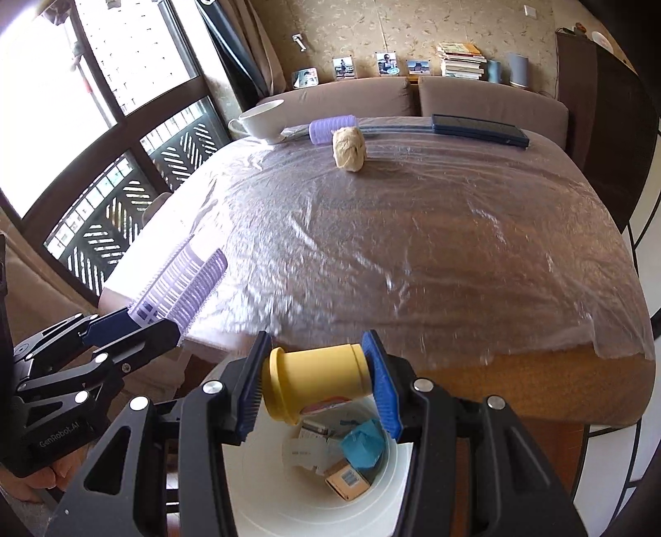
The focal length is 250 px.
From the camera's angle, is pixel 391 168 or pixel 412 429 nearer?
pixel 412 429

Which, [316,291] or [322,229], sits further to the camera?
[322,229]

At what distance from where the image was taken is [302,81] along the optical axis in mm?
1301

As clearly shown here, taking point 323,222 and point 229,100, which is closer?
point 323,222

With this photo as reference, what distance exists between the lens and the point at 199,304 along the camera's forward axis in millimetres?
150

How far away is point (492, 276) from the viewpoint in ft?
0.525

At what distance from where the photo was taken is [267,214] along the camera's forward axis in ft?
0.907

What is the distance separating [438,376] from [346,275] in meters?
0.102

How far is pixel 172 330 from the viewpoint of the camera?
0.400ft

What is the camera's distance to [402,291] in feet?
0.577

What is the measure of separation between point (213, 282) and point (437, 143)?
0.332 meters

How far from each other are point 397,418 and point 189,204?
16.21 inches

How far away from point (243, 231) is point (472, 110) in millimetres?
1425

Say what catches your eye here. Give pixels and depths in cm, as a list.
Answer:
- stiff yellow cup (318,378): 9.4 cm

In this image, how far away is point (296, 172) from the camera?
321 millimetres

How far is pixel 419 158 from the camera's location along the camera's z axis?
0.901 ft

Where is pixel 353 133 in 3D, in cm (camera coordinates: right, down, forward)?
(3.8, -16.2, 24.9)

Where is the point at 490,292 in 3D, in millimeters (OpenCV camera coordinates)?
(125, 10, 154)
